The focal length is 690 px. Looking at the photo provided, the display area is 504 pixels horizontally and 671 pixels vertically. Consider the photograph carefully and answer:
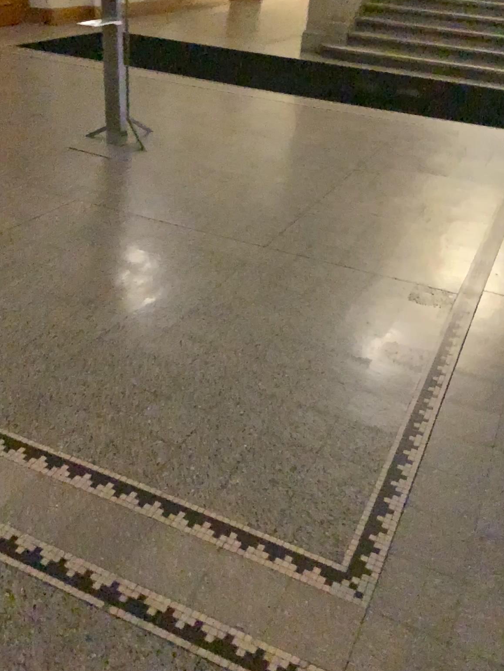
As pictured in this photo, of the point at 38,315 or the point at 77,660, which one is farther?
the point at 38,315

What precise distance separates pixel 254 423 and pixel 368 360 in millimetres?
618

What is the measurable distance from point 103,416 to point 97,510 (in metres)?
0.43

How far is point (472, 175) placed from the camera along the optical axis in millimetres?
4918

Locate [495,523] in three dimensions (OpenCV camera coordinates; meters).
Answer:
(0.70, 0.54, 2.00)

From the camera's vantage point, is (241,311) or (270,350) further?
(241,311)

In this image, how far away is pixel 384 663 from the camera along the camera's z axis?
5.27 feet

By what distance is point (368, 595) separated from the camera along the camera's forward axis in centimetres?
177

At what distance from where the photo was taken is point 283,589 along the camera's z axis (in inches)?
69.3

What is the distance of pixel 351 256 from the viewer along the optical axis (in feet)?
11.7

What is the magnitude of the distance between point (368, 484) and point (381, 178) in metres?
3.05

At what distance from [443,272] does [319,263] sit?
2.05ft

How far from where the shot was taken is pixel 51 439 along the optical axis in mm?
2188

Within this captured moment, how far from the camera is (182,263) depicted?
133 inches

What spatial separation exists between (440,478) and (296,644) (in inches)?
30.2

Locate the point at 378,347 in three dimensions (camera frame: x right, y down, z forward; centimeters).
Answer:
(51, 5, 281)

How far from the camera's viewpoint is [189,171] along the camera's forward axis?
4.55m

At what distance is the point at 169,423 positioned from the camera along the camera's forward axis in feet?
7.57

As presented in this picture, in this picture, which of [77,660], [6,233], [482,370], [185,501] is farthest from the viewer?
[6,233]

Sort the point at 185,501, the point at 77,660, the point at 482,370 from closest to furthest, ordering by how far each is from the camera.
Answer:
the point at 77,660 → the point at 185,501 → the point at 482,370

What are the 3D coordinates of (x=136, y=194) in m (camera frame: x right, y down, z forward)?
(-0.69, -0.85, 4.12)

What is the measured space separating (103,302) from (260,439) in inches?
42.7

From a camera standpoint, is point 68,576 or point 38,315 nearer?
point 68,576
